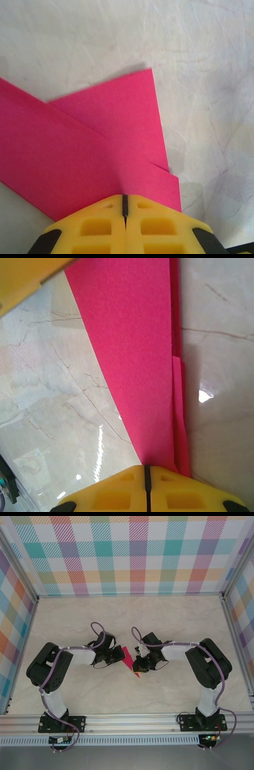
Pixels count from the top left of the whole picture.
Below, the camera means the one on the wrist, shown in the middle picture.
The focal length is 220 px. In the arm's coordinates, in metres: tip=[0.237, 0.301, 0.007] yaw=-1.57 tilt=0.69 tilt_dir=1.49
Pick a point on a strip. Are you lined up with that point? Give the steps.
Strip: at (131, 354)
Spot straight below the gripper: (151, 475)
Offset right in the image ≈ -0.005 m
Offset up in the image ≈ 0.052 m
Image right, in the arm's axes = (cos(yaw), sin(yaw)) = (cos(-1.57), sin(-1.57)) = (0.001, -1.000)
Image up, in the arm's axes = (-sin(yaw), cos(yaw)) = (1.000, 0.001)
Move = offset right × image right + offset up × image up = -0.005 × (0.001, -1.000) + 0.052 × (1.000, 0.001) = (0.052, 0.005) m
Target = tip + move = (0.237, 0.301) + (0.052, 0.005) = (0.289, 0.306) m
Distance to move = √(0.052² + 0.005²) = 0.052 m
Lined up (within 0.02 m)? 0.052 ≥ 0.02, so no
